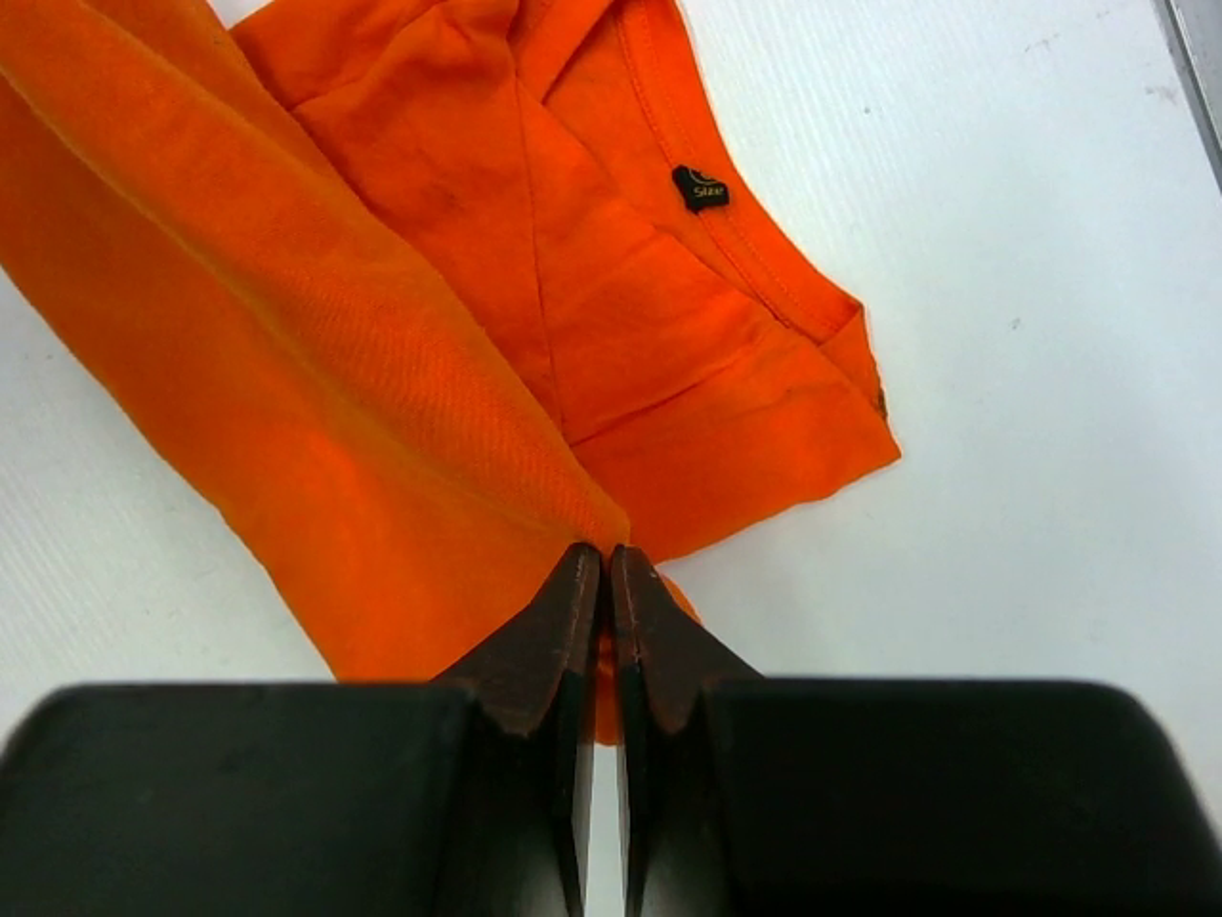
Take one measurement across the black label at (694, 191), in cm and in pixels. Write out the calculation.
Physical size ≈ 1.9 cm
Opposite edges: (675, 181), (722, 205)
Apparent size = √((722 - 675)² + (205 - 181)²) = 53 px
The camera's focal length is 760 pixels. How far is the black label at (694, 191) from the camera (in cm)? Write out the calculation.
Depth = focal length × physical size / apparent size = 760 × 1.9 / 53 = 27.2 cm
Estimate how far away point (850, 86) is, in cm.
27.6
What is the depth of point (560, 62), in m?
0.27
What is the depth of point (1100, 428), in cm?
29.5
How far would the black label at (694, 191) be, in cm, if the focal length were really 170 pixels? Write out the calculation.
Depth = focal length × physical size / apparent size = 170 × 1.9 / 53 = 6.1 cm
